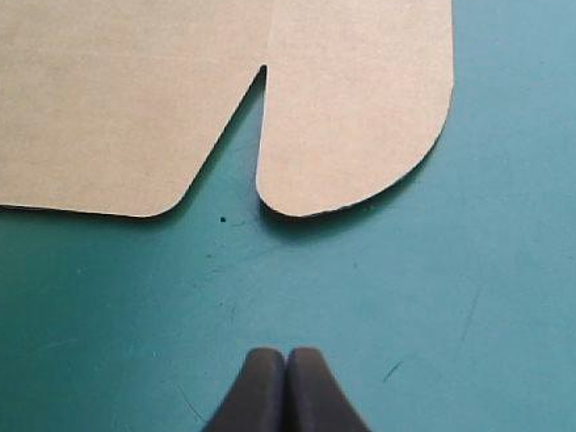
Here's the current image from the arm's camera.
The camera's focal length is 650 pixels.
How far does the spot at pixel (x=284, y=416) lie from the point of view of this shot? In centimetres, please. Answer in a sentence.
The spot at pixel (x=284, y=416) lies at roughly 9.8 centimetres from the camera.
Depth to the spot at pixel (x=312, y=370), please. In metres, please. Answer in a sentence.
The estimated depth of the spot at pixel (x=312, y=370) from the camera is 0.108 metres.
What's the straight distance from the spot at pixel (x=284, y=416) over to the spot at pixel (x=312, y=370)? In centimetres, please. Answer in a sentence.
A straight line from the spot at pixel (x=284, y=416) to the spot at pixel (x=312, y=370) would be 1.2 centimetres long.
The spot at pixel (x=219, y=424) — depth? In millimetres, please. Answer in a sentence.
Along the camera's viewing axis, the spot at pixel (x=219, y=424) is 89 millimetres out.
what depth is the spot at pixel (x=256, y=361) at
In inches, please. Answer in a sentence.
The estimated depth of the spot at pixel (x=256, y=361) from the camera is 4.3 inches.
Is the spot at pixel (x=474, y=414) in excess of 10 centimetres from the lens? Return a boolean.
true
